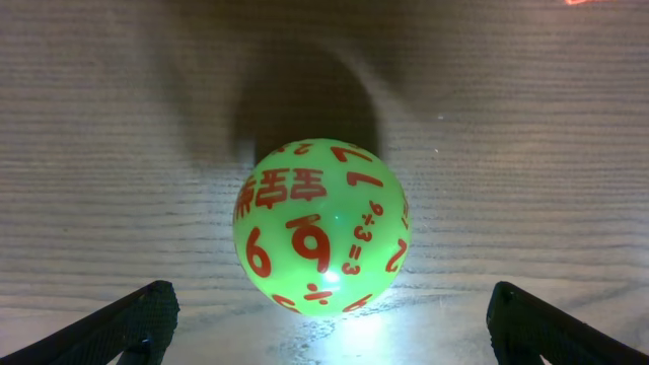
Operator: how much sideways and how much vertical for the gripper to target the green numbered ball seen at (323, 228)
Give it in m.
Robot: 0.000 m left, 0.018 m up
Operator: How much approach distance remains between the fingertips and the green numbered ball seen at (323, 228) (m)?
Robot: 0.010 m
